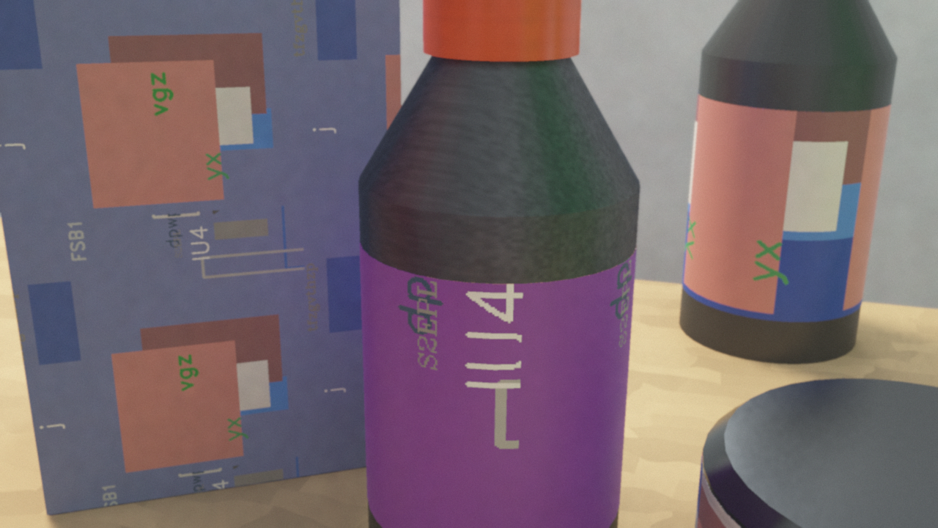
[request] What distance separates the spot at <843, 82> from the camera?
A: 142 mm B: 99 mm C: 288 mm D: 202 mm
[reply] C: 288 mm
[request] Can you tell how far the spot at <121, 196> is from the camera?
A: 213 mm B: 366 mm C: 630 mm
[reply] A: 213 mm
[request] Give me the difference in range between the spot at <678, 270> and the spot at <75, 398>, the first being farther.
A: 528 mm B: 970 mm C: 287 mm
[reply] A: 528 mm
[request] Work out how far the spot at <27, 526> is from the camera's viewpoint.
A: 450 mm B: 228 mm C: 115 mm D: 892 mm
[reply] B: 228 mm
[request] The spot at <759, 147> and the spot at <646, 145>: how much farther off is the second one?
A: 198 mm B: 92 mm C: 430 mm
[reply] C: 430 mm
